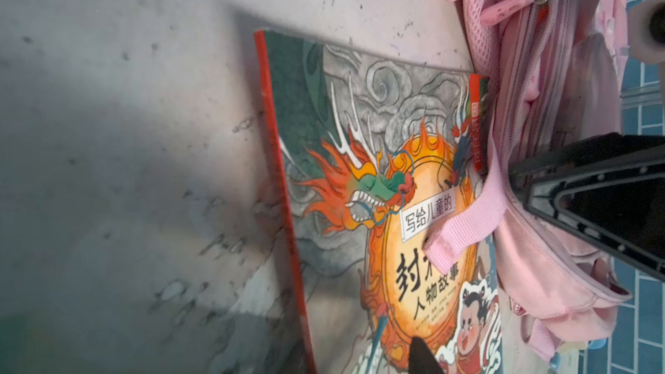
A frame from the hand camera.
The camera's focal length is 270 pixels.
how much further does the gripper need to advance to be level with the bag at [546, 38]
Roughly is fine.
Roughly 11 centimetres
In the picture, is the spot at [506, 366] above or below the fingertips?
Below
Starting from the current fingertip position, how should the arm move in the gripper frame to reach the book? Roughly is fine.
1 centimetre to the right; 6 centimetres up; 5 centimetres forward
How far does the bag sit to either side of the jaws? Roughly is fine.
11 centimetres to the right
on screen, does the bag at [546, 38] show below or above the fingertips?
Above
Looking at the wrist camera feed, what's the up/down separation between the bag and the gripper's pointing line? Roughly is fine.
9 centimetres up
